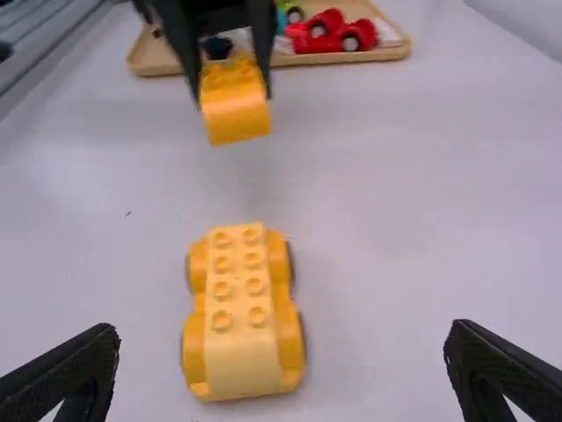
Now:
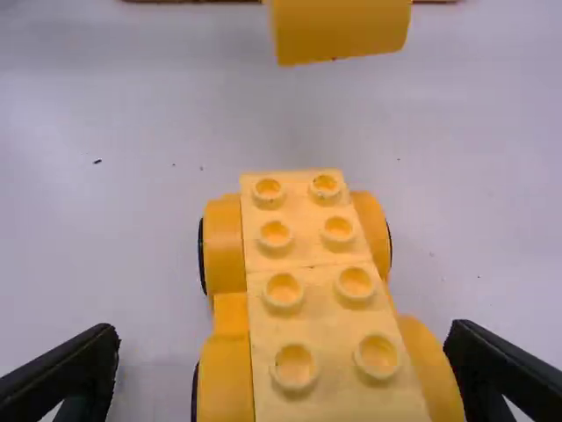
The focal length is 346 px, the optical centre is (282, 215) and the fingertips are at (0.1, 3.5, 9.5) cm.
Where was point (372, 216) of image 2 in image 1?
[276, 253]
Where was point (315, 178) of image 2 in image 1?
[245, 231]
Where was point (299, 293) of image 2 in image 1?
[229, 290]
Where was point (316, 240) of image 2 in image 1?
[241, 264]
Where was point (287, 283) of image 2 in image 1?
[223, 286]
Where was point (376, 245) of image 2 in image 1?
[276, 266]
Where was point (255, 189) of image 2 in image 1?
[214, 238]
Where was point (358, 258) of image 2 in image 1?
[259, 273]
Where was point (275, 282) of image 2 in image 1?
[218, 286]
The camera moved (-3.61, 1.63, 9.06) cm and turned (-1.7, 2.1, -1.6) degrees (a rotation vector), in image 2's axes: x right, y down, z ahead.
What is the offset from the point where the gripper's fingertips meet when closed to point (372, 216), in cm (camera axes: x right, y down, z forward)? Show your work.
Same point in image 1: (276, 253)
Lens distortion: small
Corrected for the turn = (276, 253) rotated by (1.7, -2.1, 1.6) degrees = (262, 242)
Disparity in x = 262 - 372 = -110 px
Pixels from centre = 262 - 282 = -20 px
Depth = (focal length × move right - pixels from centre × move ahead) / disparity = (346 × (-3.61) - (-20) × 9.06) / (-110) = (-1249.06 - (-181.2)) / (-110) = -1067.86 / (-110) = 9.7 cm
Right of the camera = (x - centre x) × depth / focal length = (372 - 282) × 9.7 / 346 = 2.5 cm
Down from the camera = (y - centre y) × depth / focal length = (216 - 215) × 9.7 / 346 = 0.0 cm
From the fingertips = (right, down, depth) - fingertips = (2.5, 0.0, 9.7) - (0.1, 3.5, 9.5) = (2.4, -3.5, 0.2) cm
If I closed now, would that point be between the fingertips? no
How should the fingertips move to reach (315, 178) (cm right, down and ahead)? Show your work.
Same point in image 1: (245, 231)
Lens distortion: small
Corrected for the turn = (245, 231) rotated by (1.7, -2.1, 1.6) degrees = (232, 220)
Disparity in x = 232 - 315 = -83 px
Pixels from centre = 232 - 282 = -50 px
Depth = (focal length × move right - pixels from centre × move ahead) / disparity = (346 × (-3.61) - (-50) × 9.06) / (-83) = (-1249.06 - (-453)) / (-83) = -796.06 / (-83) = 9.6 cm
Right of the camera = (x - centre x) × depth / focal length = (315 - 282) × 9.6 / 346 = 0.9 cm
Down from the camera = (y - centre y) × depth / focal length = (178 - 215) × 9.6 / 346 = -1.0 cm
From the fingertips = (right, down, depth) - fingertips = (0.9, -1.0, 9.6) - (0.1, 3.5, 9.5) = (0.8, -4.5, 0.1) cm
If I closed now, would that point be between the fingertips? no
